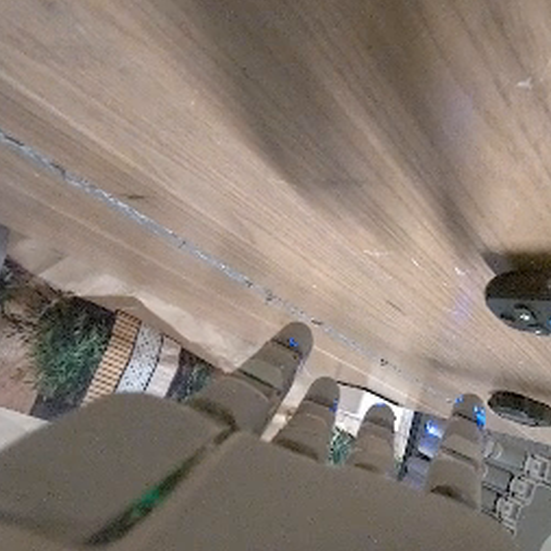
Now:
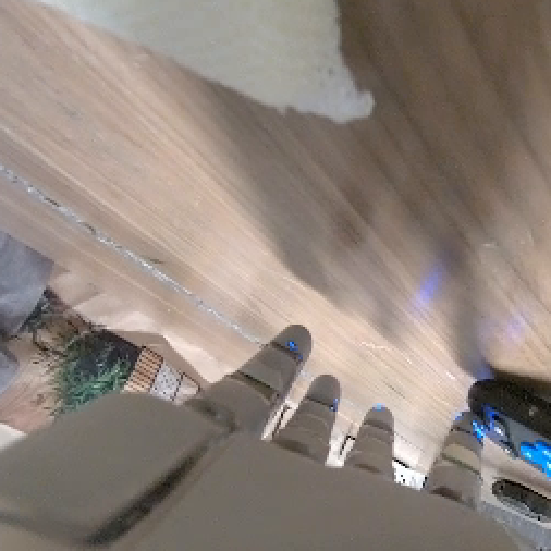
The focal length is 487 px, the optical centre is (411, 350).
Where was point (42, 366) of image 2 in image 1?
[16, 340]
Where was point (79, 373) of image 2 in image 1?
[56, 343]
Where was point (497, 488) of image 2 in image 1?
[494, 401]
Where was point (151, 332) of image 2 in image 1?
[123, 295]
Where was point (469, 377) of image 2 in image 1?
[478, 269]
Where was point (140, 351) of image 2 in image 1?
[115, 315]
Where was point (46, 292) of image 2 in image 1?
[7, 262]
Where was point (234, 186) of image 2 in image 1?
[239, 68]
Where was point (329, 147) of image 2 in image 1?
out of view
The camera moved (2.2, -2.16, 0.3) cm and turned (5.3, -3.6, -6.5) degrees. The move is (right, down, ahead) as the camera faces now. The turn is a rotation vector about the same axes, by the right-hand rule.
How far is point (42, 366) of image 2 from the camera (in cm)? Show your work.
In image 1: (16, 340)
Lens distortion: small
With the camera's turn undone = (16, 340) rotated by (-5.3, 3.6, 6.5) degrees = (66, 344)
Disparity in x = 66 - 42 = 24 px
Pixels from centre = 66 - 411 = -345 px
Depth = (focal length * move right - pixels from centre * move ahead) / disparity = (487 * 2.2 - (-345) * 0.3) / 24 = (1071.4 - (-103.5)) / 24 = 1174.9 / 24 = 49.0 cm
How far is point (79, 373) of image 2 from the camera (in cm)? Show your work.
In image 1: (56, 343)
Lens distortion: small
With the camera's turn undone = (56, 343) rotated by (-5.3, 3.6, 6.5) degrees = (101, 351)
Disparity in x = 101 - 79 = 22 px
Pixels from centre = 101 - 411 = -310 px
Depth = (focal length * move right - pixels from centre * move ahead) / disparity = (487 * 2.2 - (-310) * 0.3) / 22 = (1071.4 - (-93)) / 22 = 1164.4 / 22 = 52.9 cm
